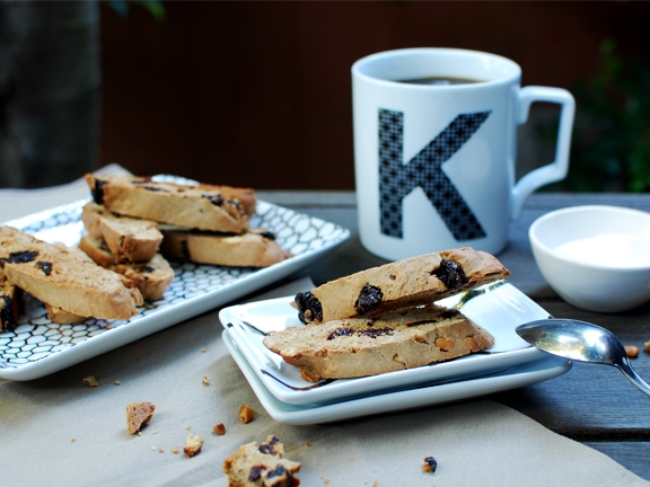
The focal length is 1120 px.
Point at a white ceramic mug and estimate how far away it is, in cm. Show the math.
Pixel: (444, 150)
Edge pixels: (389, 258), (491, 55)
Span in the image = √((491 − 389)² + (258 − 55)²) = 227 px
Actual span ≈ 11.5 cm
Distance = focal length × actual span / span in the image = 1120 × 11.5 / 227 = 56.7 cm
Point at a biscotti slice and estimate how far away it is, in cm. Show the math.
Pixel: (378, 342)
Edge pixels: (272, 351), (486, 333)
Span in the image = √((486 − 272)² + (351 − 333)²) = 215 px
Actual span ≈ 8.7 cm
Distance = focal length × actual span / span in the image = 1120 × 8.7 / 215 = 45.3 cm
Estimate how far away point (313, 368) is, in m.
0.445
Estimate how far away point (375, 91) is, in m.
0.561
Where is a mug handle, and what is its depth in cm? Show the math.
Pixel: (561, 142)
Edge pixels: (517, 218), (554, 87)
Span in the image = √((554 − 517)² + (218 − 87)²) = 136 px
Actual span ≈ 7.2 cm
Distance = focal length × actual span / span in the image = 1120 × 7.2 / 136 = 59.3 cm
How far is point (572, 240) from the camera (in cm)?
57.7
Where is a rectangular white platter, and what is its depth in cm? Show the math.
Pixel: (396, 397)
Edge pixels: (261, 400), (569, 366)
Span in the image = √((569 − 261)² + (400 − 366)²) = 310 px
Actual span ≈ 12.2 cm
Distance = focal length × actual span / span in the image = 1120 × 12.2 / 310 = 44.1 cm
